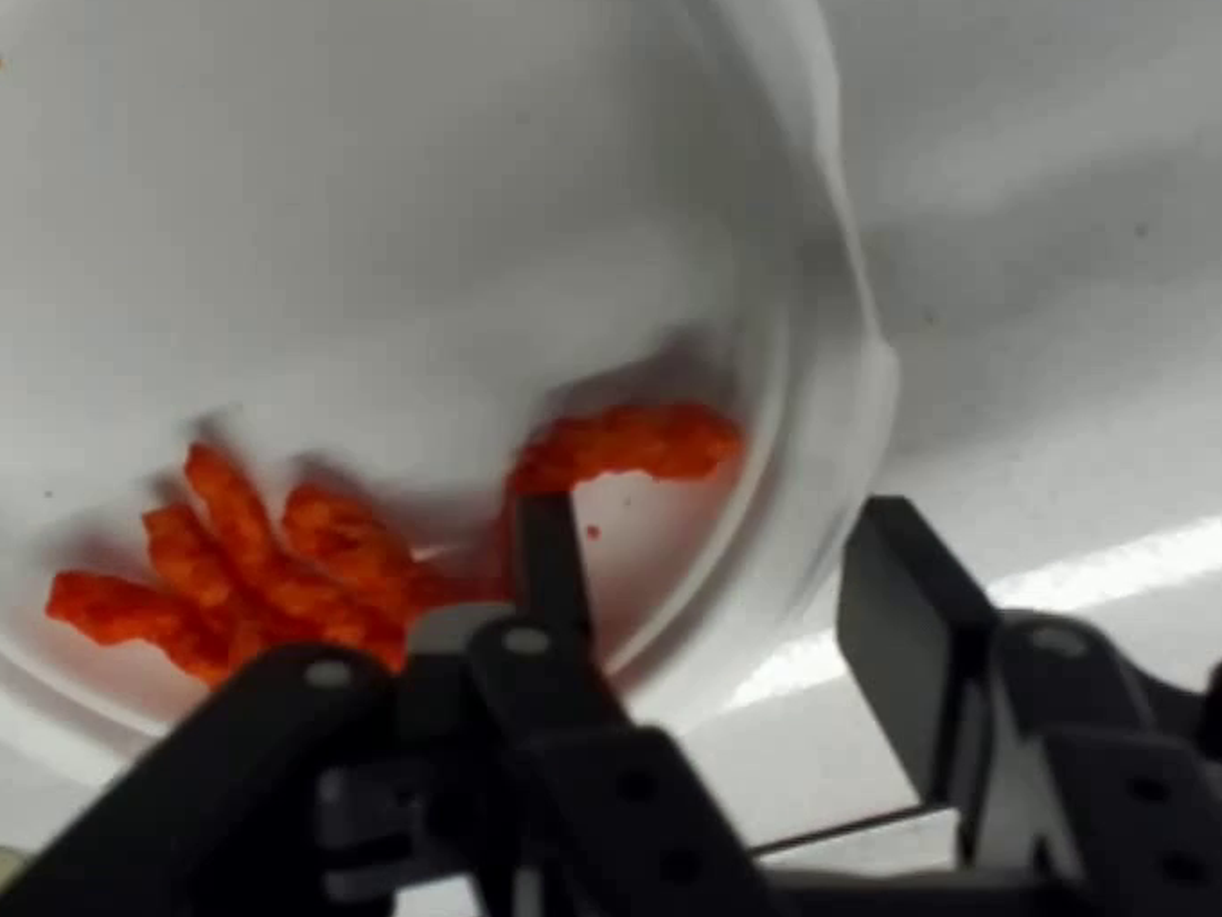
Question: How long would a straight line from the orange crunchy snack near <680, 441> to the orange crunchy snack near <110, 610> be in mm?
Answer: 84

